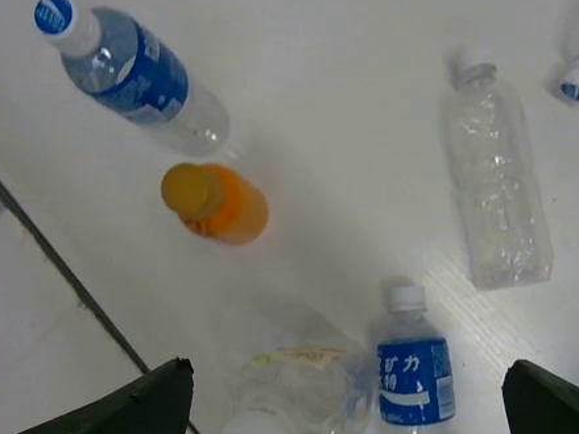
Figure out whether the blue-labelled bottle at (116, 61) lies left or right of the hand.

From what I can see, left.

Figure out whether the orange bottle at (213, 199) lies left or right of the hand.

From what I can see, left.

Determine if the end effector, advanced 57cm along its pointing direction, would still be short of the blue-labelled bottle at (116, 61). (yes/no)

no

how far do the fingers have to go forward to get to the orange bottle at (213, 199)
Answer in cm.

Close to 23.3cm.

